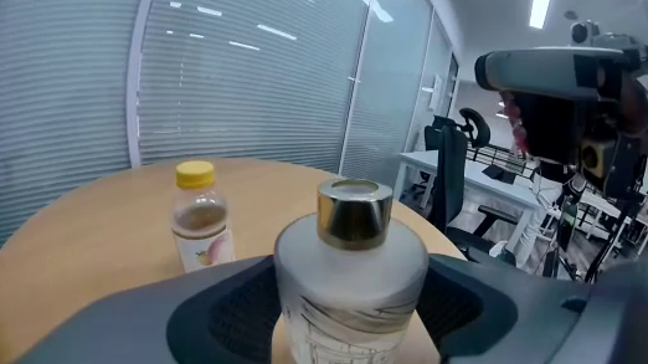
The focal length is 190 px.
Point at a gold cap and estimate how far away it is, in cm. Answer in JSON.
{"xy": [354, 210], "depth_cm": 6.0}
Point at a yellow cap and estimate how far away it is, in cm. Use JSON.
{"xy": [194, 175], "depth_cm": 15.0}
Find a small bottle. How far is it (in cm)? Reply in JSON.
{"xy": [202, 232], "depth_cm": 15.8}
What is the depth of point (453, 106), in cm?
338.7
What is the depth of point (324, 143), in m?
1.116
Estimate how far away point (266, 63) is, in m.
0.696
